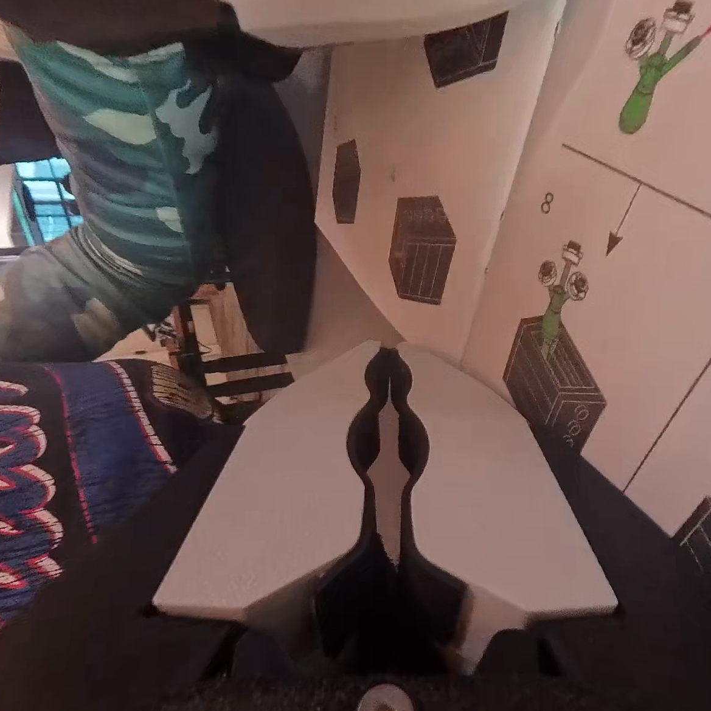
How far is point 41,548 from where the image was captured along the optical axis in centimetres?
21.2

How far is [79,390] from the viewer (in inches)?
11.14

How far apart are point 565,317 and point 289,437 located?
5.7 centimetres

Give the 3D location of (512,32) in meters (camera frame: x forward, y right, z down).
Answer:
(0.093, 0.030, -0.061)

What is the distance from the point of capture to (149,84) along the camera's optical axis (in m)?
0.22

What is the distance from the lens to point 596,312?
0.08m

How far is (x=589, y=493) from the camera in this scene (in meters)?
0.08

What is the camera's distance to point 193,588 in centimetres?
6.7

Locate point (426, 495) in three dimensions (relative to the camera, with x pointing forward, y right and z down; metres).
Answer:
(0.079, 0.012, 0.023)

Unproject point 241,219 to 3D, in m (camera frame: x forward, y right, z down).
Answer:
(0.286, -0.062, -0.075)

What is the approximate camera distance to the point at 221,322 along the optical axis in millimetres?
2840

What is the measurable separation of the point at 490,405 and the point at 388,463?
0.285 ft

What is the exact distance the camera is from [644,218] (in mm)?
73

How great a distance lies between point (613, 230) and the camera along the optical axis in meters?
0.08
